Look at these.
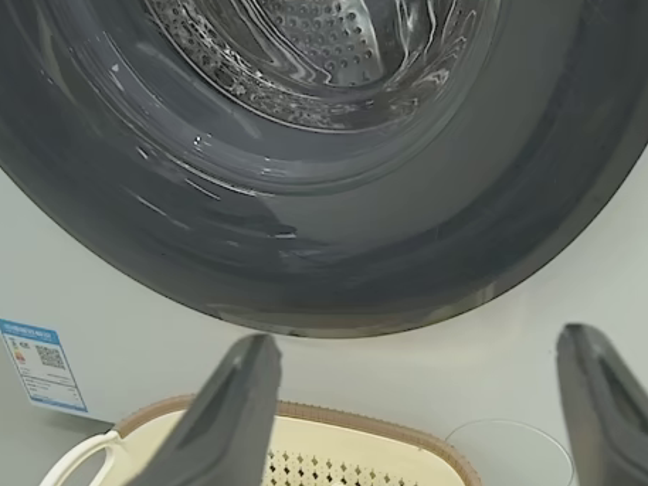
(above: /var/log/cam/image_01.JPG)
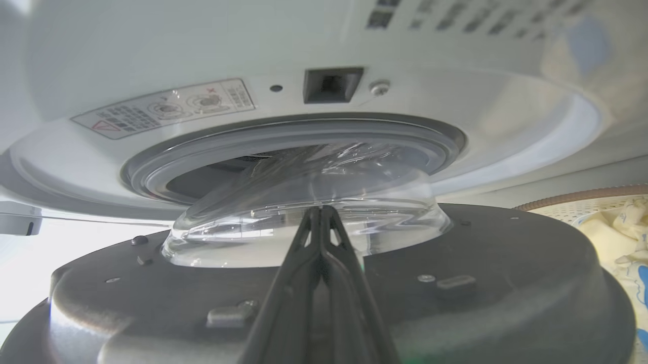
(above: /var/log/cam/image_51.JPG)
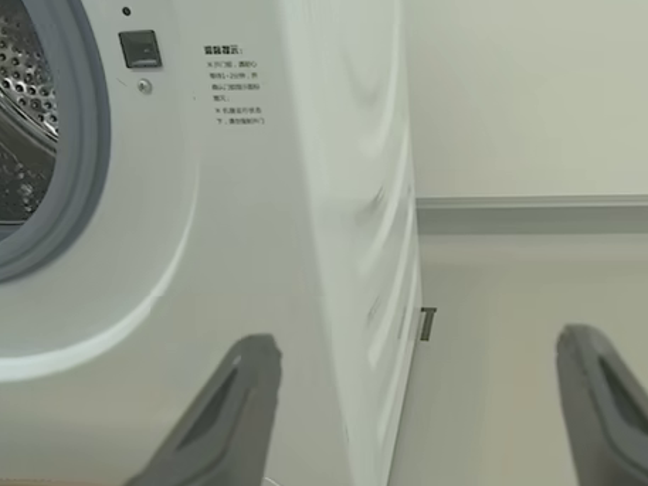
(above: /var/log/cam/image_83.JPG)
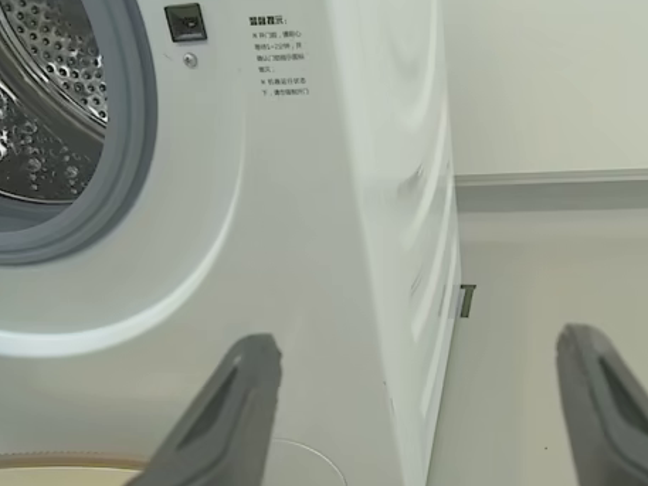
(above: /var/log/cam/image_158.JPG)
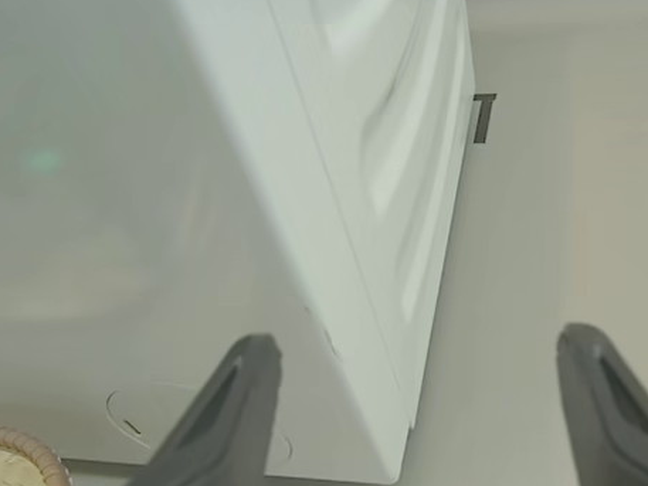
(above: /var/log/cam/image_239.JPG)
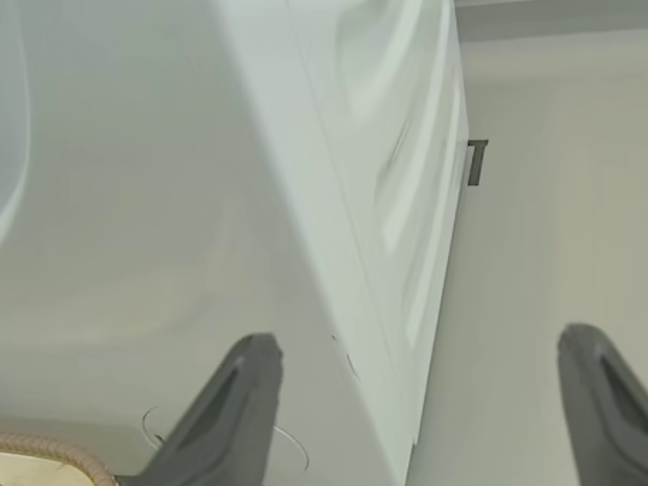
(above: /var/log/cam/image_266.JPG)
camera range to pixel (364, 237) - 371 millimeters
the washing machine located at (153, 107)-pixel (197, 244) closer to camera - the washing machine located at (153, 107)
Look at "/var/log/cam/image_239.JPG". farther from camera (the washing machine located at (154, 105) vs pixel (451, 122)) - pixel (451, 122)
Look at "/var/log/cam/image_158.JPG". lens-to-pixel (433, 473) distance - 701 millimeters
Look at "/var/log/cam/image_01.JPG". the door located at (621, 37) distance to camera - 323 millimeters
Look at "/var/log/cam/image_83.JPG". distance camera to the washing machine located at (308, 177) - 443 millimeters
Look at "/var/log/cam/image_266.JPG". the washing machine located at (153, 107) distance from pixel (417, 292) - 269 millimeters
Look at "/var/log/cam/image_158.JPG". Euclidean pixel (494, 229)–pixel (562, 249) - 123 millimeters
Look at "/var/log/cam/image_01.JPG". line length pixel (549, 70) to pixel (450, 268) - 133 millimeters
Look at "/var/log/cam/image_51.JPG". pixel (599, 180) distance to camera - 287 millimeters
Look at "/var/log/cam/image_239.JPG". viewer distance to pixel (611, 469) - 83 millimeters
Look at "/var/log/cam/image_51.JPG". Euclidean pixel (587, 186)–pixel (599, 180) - 15 millimeters
